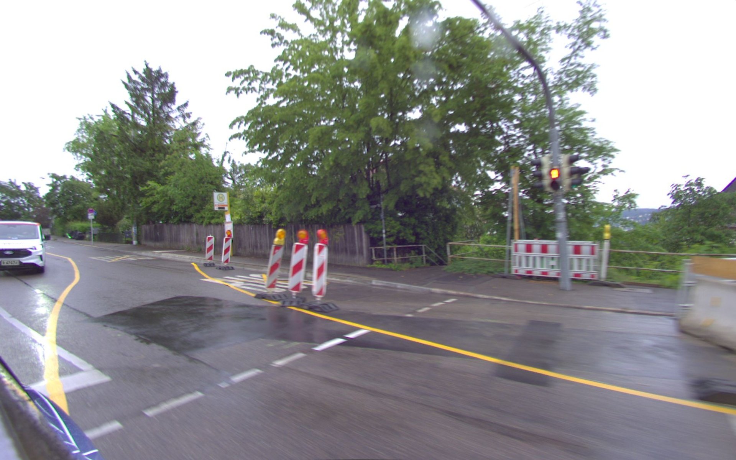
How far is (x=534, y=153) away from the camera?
1356cm

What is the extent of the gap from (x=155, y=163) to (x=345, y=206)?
18.7 m

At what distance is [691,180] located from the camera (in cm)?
2916

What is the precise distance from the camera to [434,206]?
53.8 ft

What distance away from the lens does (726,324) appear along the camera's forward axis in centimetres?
523

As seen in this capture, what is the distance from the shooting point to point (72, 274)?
14117 mm

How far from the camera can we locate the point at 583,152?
38.3 feet

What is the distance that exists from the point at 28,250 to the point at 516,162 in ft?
59.9

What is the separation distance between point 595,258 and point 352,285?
6.55 m

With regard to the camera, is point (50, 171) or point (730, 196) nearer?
point (730, 196)

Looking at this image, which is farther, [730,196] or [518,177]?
[730,196]

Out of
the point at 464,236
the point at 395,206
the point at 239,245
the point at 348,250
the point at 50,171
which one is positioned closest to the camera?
the point at 395,206

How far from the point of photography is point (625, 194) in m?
17.2

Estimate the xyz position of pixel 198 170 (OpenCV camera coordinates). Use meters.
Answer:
(-9.87, -3.43, 23.08)

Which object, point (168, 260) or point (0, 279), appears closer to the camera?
point (0, 279)

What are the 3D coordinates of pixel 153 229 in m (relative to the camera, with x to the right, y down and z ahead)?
(-15.83, 0.08, 29.00)

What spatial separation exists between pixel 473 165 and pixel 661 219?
63844mm

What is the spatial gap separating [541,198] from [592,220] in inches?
69.8

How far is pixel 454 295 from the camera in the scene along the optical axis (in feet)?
30.5

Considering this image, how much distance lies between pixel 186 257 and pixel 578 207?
58.5 feet

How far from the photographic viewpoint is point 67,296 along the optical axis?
980 centimetres

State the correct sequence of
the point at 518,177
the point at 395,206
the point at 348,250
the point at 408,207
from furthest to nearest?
1. the point at 408,207
2. the point at 348,250
3. the point at 395,206
4. the point at 518,177

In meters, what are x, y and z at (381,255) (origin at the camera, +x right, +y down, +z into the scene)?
(0.78, 1.04, 15.19)
